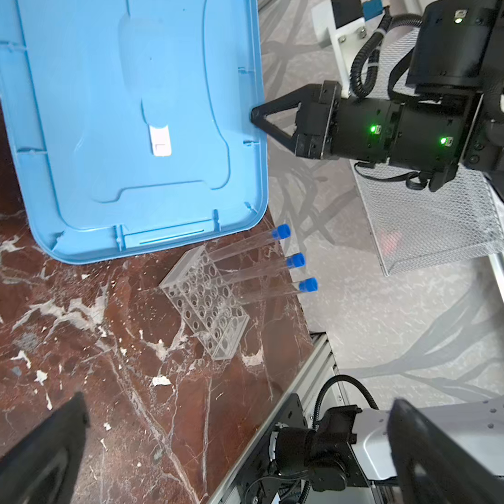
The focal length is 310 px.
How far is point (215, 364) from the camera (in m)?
0.445
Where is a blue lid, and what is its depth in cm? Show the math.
Location: (126, 60)
Edges: (4, 117), (263, 96)
Span in pixels = sqrt((263 - 4)^2 + (117 - 96)^2) = 260 px
Actual span: about 25.3 cm
Distance = focal length * actual span / span in pixels = 310 * 25.3 / 260 = 30.2 cm
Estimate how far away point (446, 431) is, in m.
0.333
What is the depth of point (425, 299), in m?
0.631
